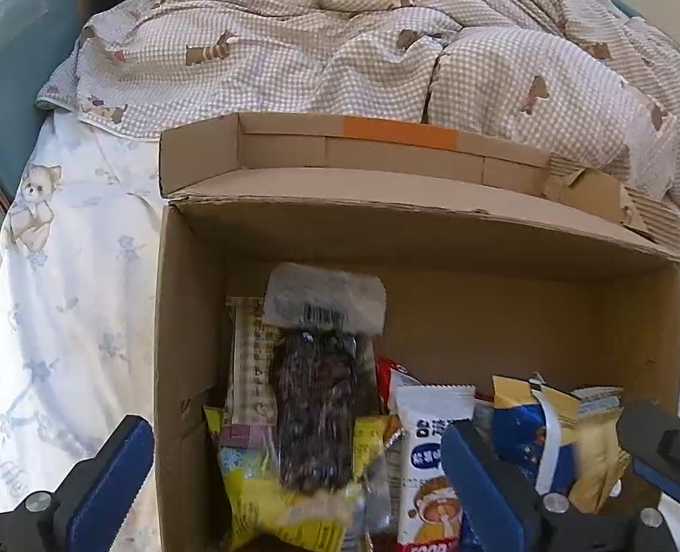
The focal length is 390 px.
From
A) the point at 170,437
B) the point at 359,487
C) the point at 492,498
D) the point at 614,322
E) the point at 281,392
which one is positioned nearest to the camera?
the point at 492,498

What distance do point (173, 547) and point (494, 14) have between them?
0.629 meters

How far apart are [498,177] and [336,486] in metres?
0.286

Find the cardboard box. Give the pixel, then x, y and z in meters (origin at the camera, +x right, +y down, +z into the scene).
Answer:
(419,235), at (0.037, -0.019, 0.176)

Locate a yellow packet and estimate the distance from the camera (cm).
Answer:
[288,507], 15.1 cm

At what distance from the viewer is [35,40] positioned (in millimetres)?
334

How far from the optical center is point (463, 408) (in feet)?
0.603

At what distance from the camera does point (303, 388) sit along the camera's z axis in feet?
0.618

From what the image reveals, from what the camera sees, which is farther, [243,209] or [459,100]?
[459,100]

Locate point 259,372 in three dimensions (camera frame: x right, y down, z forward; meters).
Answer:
(-0.042, 0.051, 0.195)

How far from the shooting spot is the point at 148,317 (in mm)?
272

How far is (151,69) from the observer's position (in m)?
0.427

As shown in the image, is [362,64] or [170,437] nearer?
[170,437]

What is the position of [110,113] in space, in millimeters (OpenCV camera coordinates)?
(-267, -205, 374)

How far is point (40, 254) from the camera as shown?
0.950 feet

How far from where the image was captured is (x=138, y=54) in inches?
16.39

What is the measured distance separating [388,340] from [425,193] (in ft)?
0.326

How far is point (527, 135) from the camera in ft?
1.134

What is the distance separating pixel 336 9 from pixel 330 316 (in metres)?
0.448
